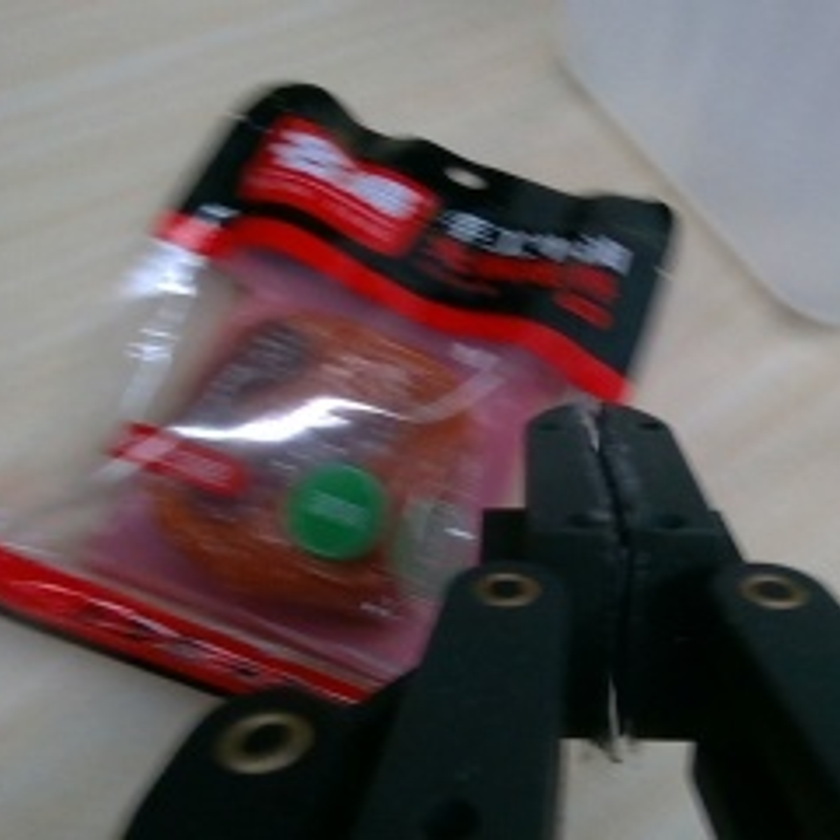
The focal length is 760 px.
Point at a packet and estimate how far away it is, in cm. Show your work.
Location: (383, 295)
Edges: (117, 652), (487, 168)
Span in pixels = √((487 − 117)² + (652 − 168)²) = 609 px
True span ≈ 13.7 cm
Depth = focal length × true span ÷ span in pixels = 760 × 13.7 ÷ 609 = 17.1 cm
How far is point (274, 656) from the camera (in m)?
0.142
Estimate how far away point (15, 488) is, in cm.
16.0
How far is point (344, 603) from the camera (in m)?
0.145
